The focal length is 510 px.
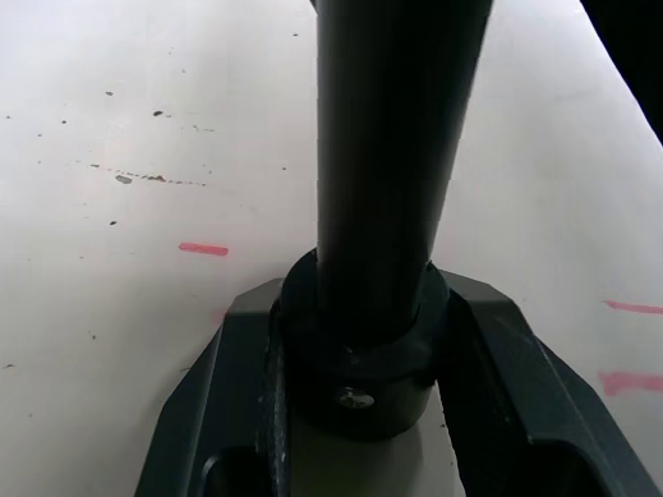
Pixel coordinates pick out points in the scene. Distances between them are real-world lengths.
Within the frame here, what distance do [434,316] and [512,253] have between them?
0.057 metres

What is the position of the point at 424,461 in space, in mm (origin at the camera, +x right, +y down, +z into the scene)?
(16, 38, 89)

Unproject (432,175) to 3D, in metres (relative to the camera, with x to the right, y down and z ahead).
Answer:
(0.011, -0.008, 0.058)

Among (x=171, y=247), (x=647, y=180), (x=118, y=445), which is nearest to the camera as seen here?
(x=118, y=445)

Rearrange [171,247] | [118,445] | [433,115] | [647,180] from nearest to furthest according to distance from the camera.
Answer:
[433,115]
[118,445]
[171,247]
[647,180]

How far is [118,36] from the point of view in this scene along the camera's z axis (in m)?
0.160

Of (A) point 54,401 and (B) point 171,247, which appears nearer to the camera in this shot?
(A) point 54,401

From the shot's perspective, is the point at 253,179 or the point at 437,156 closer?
the point at 437,156

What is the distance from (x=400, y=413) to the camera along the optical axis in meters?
0.080

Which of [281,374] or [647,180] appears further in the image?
[647,180]

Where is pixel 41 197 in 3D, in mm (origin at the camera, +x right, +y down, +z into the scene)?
(-71, -12, 119)

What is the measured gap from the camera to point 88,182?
0.123m

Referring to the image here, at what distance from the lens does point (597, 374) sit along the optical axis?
0.107 m

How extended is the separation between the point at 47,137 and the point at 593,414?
137 millimetres

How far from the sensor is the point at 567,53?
186 mm

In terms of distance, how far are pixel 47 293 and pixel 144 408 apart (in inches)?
1.37

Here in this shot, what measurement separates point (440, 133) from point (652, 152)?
13.4 cm

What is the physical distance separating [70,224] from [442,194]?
9.3 centimetres

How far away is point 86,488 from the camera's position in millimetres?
83

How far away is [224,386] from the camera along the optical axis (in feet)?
0.207

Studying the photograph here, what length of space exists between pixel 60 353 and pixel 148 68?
0.095 metres

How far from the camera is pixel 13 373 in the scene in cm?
9.3

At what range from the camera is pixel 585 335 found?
11.2 cm
